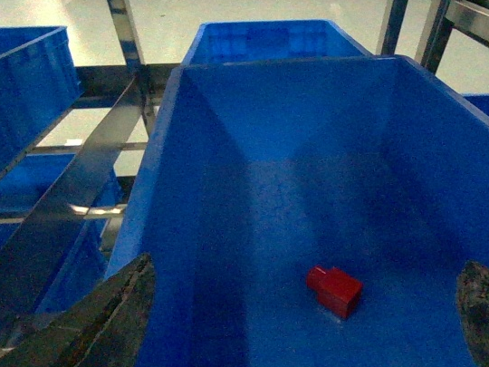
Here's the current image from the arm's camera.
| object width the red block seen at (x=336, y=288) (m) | 0.060 |
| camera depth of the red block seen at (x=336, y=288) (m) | 0.377 |
